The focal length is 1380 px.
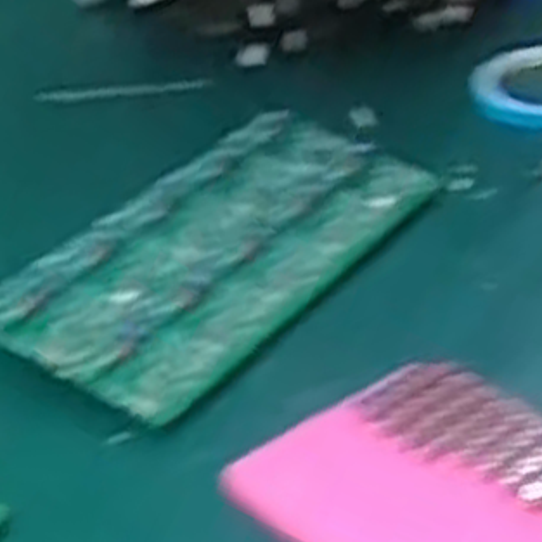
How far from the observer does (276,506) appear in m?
0.51

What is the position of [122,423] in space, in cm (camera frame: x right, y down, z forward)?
(-6.1, 6.3, 57.0)

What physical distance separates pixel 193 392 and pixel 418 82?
0.34 m

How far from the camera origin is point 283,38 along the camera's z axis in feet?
2.67

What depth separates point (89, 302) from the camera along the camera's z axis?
2.008 feet

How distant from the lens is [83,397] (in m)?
0.58

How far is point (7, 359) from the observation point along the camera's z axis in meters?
0.59

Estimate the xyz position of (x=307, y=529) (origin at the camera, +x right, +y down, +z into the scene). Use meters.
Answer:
(0.013, 0.095, 0.504)

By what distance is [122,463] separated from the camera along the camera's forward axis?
56.2 centimetres

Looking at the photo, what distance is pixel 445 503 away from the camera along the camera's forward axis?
0.50 metres

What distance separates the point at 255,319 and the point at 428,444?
120 millimetres

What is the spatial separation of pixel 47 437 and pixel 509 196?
0.26 m

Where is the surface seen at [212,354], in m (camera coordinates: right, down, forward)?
(-0.025, 0.036, 0.594)

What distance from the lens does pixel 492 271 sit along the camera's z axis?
64.5 centimetres

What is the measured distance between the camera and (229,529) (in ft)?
1.70
